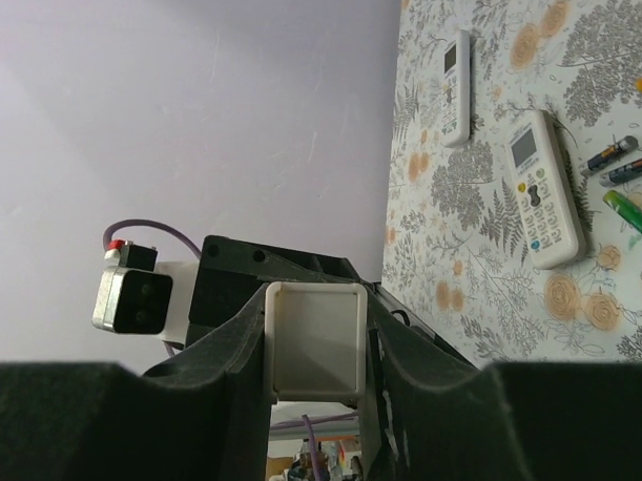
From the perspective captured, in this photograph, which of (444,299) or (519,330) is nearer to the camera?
(519,330)

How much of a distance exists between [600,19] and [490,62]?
0.487 ft

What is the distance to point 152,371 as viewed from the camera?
0.074 meters

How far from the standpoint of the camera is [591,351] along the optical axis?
305mm

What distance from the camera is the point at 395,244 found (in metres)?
0.734

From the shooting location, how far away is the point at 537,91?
1.213ft

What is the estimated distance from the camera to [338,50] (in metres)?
0.762

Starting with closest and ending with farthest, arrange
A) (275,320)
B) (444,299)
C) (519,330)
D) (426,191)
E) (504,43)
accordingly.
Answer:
(275,320) → (519,330) → (504,43) → (444,299) → (426,191)

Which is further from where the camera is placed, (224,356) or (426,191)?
(426,191)

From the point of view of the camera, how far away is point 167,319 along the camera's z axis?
0.929 ft

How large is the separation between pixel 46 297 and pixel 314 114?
59.3 centimetres

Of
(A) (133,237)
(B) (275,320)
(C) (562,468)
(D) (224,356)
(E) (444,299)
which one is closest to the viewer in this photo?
(C) (562,468)

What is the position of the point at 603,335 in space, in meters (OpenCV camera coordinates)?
(0.204, 0.069, 0.294)

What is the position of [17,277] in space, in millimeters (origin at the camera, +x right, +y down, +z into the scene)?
(-541, 66, 729)

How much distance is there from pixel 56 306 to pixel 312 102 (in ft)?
1.973

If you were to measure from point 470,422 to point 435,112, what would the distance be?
59.5cm

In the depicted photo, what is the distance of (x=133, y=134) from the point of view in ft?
2.383

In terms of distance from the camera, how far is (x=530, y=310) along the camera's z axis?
0.374 m

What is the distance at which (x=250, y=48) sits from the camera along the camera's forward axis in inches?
29.00

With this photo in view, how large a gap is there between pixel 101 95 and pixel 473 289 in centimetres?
67.6

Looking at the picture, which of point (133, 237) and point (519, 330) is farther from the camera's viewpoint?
point (133, 237)

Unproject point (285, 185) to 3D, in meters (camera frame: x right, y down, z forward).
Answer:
(-0.068, -0.104, 0.784)

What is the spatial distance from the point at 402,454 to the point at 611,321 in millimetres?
298
